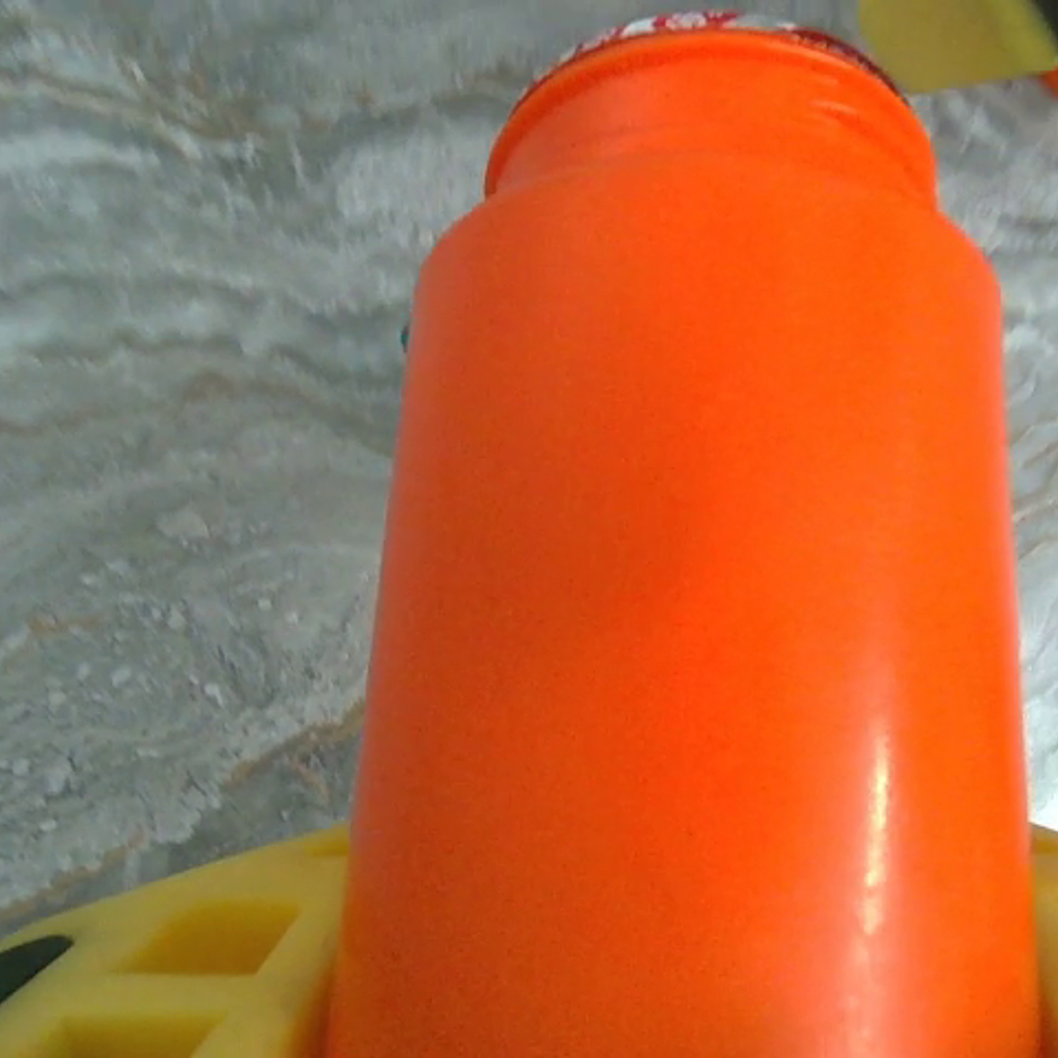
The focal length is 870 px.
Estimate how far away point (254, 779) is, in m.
0.18
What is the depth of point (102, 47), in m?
0.22
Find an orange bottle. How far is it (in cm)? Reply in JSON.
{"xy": [693, 554], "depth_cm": 5.2}
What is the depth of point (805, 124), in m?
0.07
